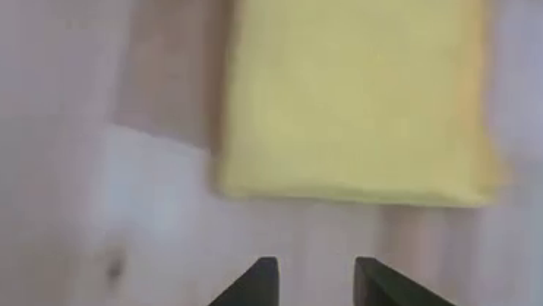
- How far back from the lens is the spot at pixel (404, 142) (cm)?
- 22.4 cm, roughly.
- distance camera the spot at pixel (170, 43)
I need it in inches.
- 7.1 in from the camera.
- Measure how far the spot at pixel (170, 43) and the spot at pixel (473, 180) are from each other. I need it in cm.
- Estimated: 16.8 cm.
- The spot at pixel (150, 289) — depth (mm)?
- Somewhere near 164 mm.
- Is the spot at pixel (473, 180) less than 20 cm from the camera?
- No.
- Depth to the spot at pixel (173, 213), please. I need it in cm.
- Around 17.2 cm.
